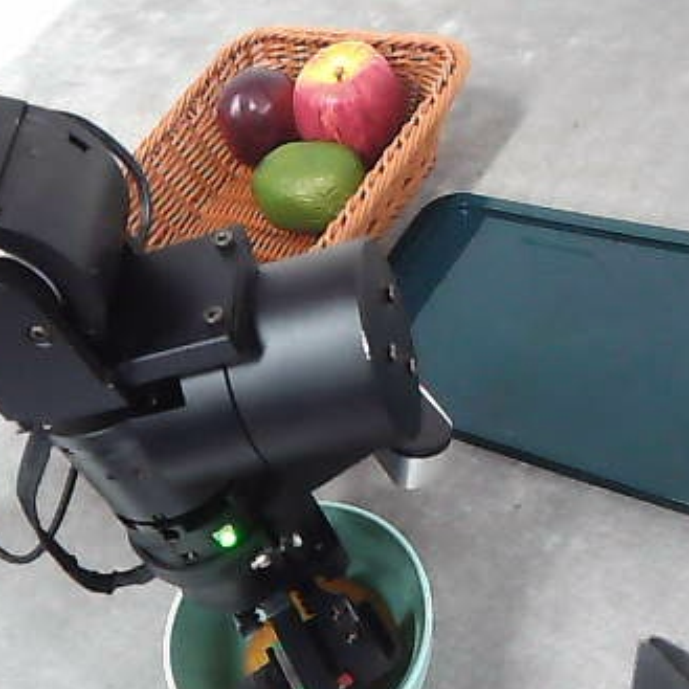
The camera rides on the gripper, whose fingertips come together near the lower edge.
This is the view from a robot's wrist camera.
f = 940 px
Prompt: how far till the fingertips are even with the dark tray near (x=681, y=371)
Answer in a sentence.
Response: The approach-axis offset between the TCP and the dark tray is 345 mm.

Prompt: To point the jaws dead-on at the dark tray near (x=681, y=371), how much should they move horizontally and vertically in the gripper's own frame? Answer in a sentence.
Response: In the gripper frame, pointing the fingers straight at the dark tray near (x=681, y=371) calls for a shift of 195 mm to the right and 64 mm down.

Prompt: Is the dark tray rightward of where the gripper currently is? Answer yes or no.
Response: yes

